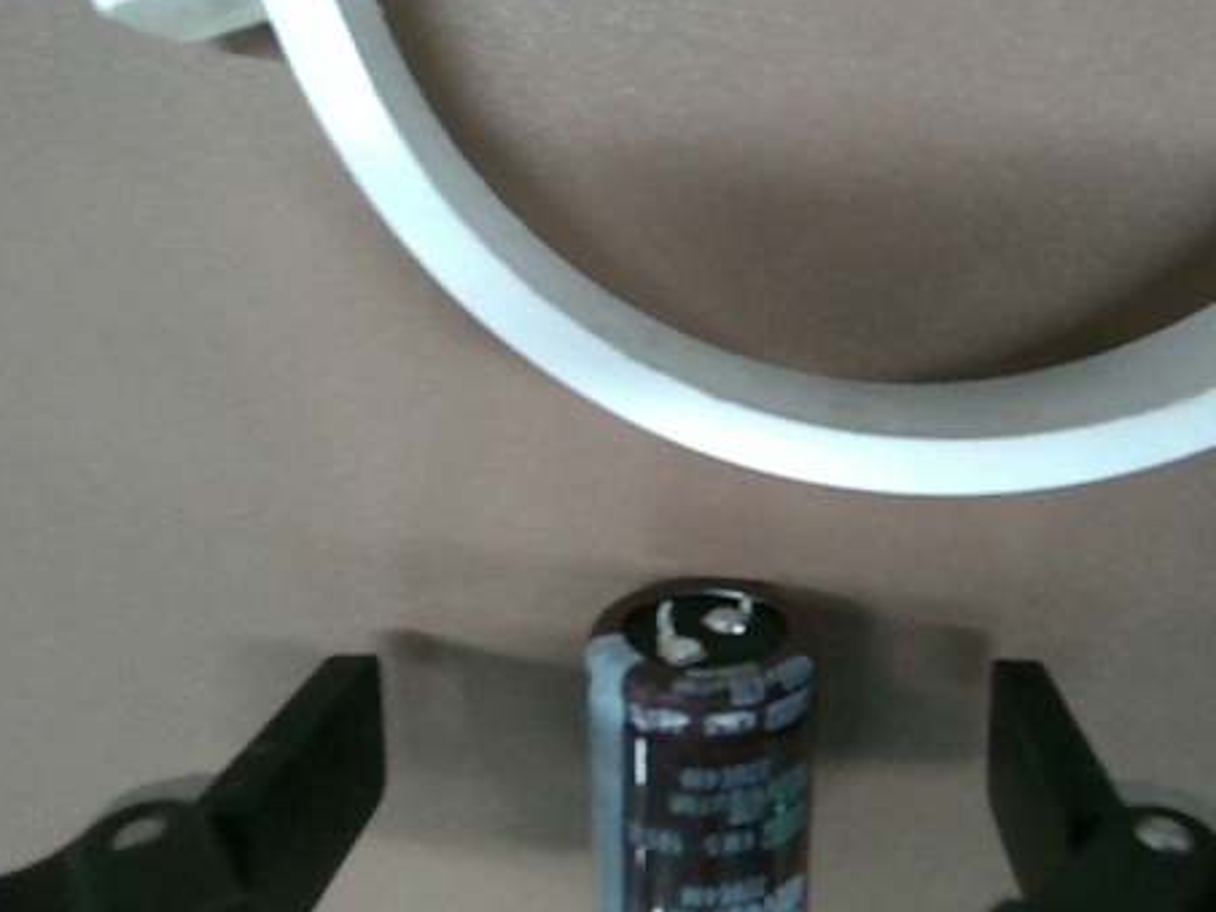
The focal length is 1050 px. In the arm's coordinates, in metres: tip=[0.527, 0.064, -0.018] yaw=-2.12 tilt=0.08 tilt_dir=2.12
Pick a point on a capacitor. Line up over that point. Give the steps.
Capacitor: pixel (698, 663)
Spot straight below the gripper: (685, 717)
Offset right in the picture ~ 0.005 m
Offset up in the picture ~ 0.026 m
Picture right, in the arm's axes = (cos(yaw), sin(yaw)) = (cos(-2.12), sin(-2.12)) = (-0.522, -0.853)
Picture up, in the arm's axes = (-sin(yaw), cos(yaw)) = (0.853, -0.522)
Move = offset right * picture right + offset up * picture up = 0.005 * (-0.522, -0.853) + 0.026 * (0.853, -0.522) = (0.020, -0.018) m
Target = tip + move = (0.527, 0.064) + (0.020, -0.018) = (0.547, 0.046) m
Length of the move = sqrt(0.020**2 + (-0.018)**2) = 0.027 m
Lined up to begin with (within 0.02 m)? 0.027 >= 0.02, so no
